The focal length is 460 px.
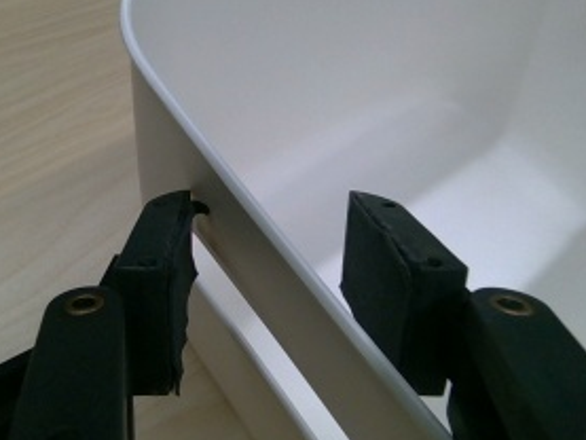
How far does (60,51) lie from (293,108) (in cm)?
15.8

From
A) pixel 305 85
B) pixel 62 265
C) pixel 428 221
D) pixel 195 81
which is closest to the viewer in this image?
pixel 195 81

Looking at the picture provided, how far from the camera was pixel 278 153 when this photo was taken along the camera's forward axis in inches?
9.83

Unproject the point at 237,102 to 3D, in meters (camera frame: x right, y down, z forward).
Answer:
(-0.025, -0.054, 0.206)

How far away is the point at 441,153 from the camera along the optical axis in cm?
29.6

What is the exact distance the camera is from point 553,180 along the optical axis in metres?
0.304

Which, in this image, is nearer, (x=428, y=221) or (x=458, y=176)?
(x=428, y=221)

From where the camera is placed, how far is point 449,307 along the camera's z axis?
80 millimetres

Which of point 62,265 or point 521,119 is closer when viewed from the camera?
point 62,265

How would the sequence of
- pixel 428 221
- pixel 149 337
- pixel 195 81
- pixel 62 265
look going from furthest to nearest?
pixel 428 221 → pixel 62 265 → pixel 195 81 → pixel 149 337

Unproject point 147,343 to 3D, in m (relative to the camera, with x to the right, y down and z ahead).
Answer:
(-0.025, 0.021, 0.076)

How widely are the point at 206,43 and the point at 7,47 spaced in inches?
6.79

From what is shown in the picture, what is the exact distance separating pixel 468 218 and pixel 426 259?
0.704 ft

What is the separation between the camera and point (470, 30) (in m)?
0.285

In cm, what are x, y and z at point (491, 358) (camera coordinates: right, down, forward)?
(2.6, 1.9, 6.6)

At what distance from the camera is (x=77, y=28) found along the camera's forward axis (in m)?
0.282

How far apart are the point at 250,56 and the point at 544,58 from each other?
0.641 feet

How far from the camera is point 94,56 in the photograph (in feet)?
0.901

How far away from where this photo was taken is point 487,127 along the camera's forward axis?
1.032 ft

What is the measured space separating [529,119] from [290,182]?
0.164m

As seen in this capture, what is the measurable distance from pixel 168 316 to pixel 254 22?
14.5 centimetres

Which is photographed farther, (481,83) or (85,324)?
(481,83)

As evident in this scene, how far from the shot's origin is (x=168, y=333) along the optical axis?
0.251ft
